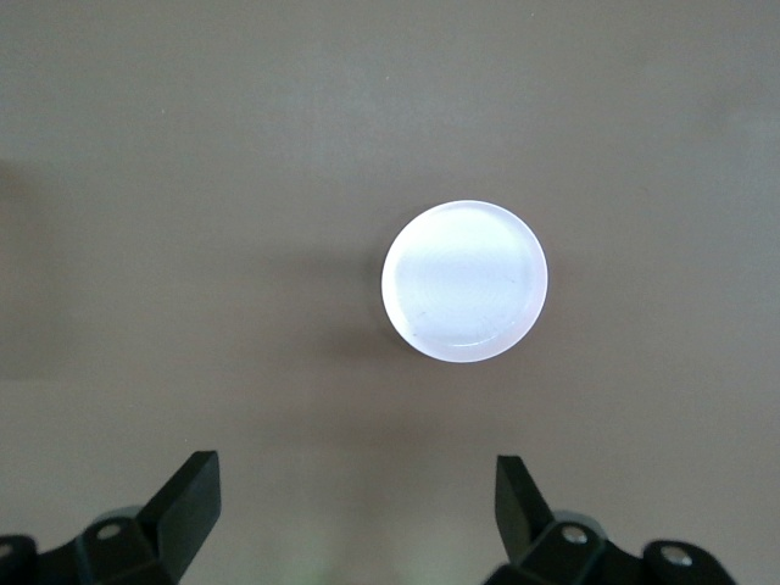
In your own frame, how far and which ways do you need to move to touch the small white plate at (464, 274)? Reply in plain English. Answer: In the end effector's own frame, reaching the small white plate takes a move of 9.6 cm to the right, 3.8 cm up and 38.1 cm forward.
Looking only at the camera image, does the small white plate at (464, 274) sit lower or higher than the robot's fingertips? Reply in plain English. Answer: The small white plate at (464, 274) is higher in the camera image.
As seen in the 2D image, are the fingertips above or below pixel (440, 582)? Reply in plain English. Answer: The fingertips appear above pixel (440, 582) in the 2D image.
